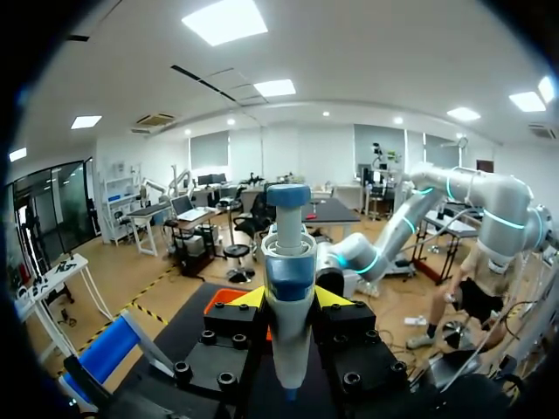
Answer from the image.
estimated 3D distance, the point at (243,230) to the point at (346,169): 12.0 feet.
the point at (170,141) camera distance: 15.2 feet.
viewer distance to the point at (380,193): 14.0 feet.
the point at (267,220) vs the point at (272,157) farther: The point at (272,157).
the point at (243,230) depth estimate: 7.7 feet.
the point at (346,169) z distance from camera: 16.0 feet.
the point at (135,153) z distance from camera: 11.2 feet.
